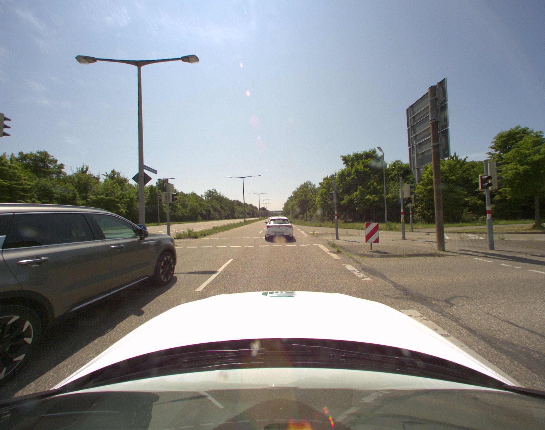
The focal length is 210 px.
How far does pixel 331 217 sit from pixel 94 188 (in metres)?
40.6

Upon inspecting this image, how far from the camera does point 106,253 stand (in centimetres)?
311

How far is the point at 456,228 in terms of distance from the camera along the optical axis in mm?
17490

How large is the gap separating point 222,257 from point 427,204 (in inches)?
1083

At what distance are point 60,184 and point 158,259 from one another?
139 ft

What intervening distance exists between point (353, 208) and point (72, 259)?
3177cm

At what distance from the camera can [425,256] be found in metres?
6.98

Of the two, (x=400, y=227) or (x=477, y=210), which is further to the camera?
(x=477, y=210)

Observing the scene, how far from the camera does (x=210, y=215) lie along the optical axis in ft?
249

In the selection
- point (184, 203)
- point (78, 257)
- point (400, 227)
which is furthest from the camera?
point (184, 203)

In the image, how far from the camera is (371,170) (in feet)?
105

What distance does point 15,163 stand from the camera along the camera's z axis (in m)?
29.4

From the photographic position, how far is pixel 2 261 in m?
1.98

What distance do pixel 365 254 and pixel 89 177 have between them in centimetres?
4285

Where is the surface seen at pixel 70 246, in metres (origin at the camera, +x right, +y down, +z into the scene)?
(-2.59, 0.41, 2.71)

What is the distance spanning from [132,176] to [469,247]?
1508cm

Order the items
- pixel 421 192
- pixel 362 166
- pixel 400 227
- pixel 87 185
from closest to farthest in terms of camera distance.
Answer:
pixel 400 227
pixel 421 192
pixel 362 166
pixel 87 185

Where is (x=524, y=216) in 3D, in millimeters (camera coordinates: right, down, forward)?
(30352, 157, 24323)

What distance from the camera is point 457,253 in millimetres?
7192

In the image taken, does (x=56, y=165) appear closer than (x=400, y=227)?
No

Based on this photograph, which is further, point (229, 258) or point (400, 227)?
point (400, 227)

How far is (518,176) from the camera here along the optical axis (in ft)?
49.1

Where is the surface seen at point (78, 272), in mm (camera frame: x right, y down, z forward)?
(-2483, 723, 2706)
